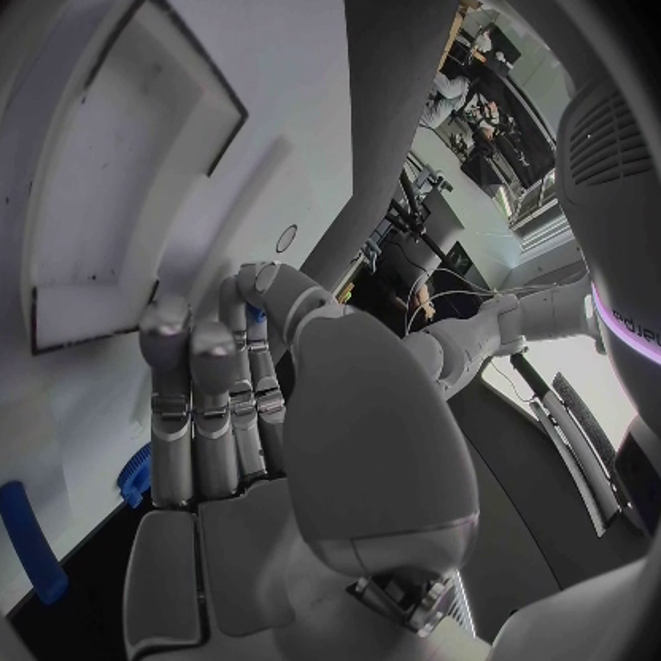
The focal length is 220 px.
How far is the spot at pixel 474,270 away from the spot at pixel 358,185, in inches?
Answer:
130.7 in
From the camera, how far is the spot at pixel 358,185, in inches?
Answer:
9.7 in
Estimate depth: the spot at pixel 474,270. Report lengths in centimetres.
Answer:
275.8 cm
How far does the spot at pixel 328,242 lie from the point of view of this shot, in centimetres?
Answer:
30.2 cm
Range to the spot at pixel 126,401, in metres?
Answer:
0.088 m
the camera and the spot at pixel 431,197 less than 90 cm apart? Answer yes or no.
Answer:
No
